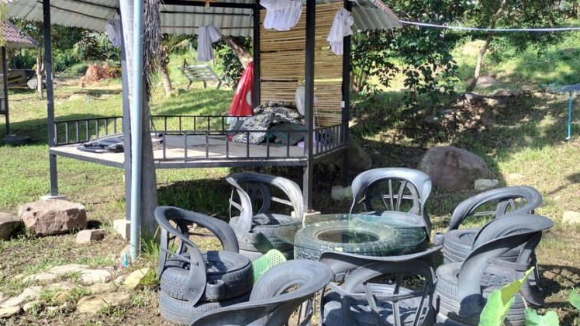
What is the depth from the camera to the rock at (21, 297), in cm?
546.1
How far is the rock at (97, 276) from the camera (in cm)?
610.4
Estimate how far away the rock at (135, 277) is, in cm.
588.3
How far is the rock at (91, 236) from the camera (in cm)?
757.8
